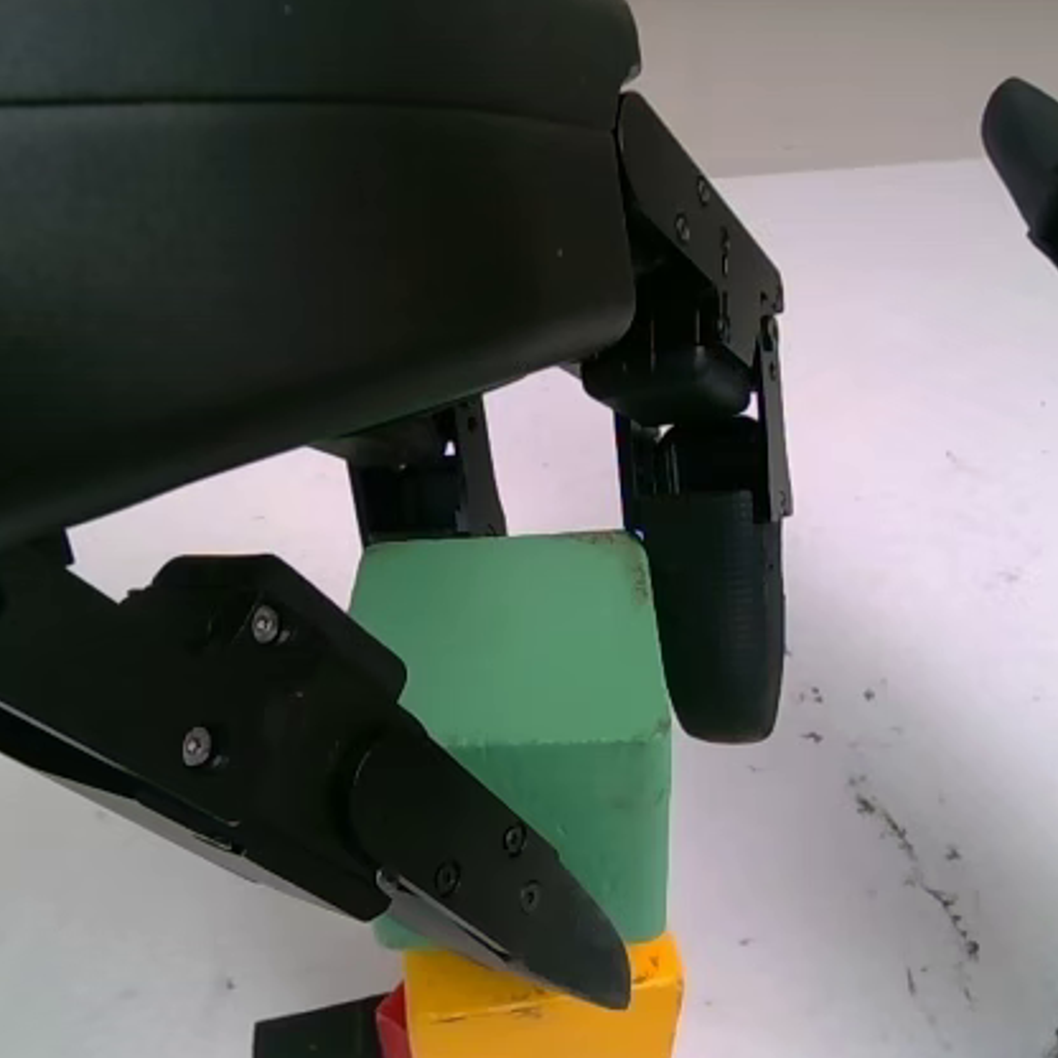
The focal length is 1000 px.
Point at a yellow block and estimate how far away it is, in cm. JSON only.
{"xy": [507, 1049], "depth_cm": 16.9}
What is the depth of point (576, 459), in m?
0.427
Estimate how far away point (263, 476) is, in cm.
40.7
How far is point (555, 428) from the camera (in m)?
0.443
